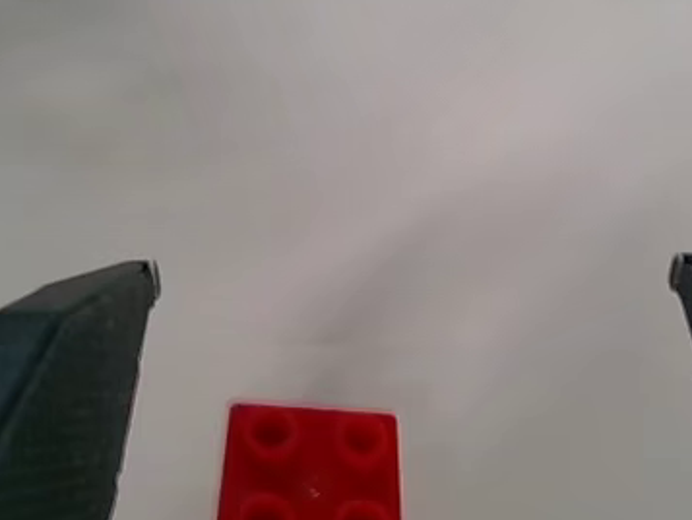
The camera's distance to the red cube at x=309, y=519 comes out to 13.3 cm.
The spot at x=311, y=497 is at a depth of 13.5 cm.
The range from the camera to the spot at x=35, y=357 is 7.1 cm.
